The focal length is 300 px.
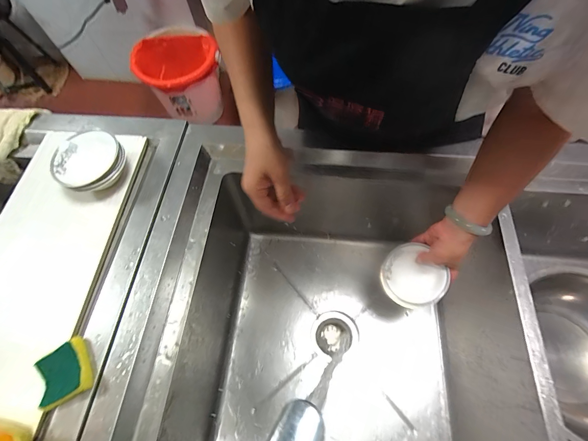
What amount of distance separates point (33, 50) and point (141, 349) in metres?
2.128

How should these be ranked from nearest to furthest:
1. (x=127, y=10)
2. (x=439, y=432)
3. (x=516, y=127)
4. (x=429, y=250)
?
(x=516, y=127) < (x=429, y=250) < (x=439, y=432) < (x=127, y=10)

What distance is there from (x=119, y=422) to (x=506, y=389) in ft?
1.852

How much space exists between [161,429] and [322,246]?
523 mm

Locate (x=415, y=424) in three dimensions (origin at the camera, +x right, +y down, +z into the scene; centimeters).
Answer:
(25.0, 42.1, 61.1)

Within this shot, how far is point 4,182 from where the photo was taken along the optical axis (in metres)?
0.694

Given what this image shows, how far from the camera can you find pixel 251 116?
396mm

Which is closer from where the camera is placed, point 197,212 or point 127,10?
point 197,212

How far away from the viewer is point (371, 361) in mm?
672

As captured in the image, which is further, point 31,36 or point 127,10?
point 31,36

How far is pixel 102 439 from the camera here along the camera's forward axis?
0.375m

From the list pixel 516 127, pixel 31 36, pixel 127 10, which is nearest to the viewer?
pixel 516 127

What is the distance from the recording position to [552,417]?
0.378 metres

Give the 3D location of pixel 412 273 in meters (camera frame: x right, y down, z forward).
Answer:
(0.229, 0.102, 0.574)

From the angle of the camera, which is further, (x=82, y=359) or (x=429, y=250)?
(x=429, y=250)

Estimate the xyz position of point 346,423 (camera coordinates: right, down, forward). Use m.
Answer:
(0.110, 0.422, 0.614)

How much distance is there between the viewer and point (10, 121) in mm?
614

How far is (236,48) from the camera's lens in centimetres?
40.0

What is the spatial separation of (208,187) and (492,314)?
1.816 ft

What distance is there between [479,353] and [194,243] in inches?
21.64

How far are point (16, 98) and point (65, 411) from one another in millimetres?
2085

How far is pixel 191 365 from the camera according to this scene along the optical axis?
1.623 feet

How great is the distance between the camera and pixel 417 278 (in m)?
0.568
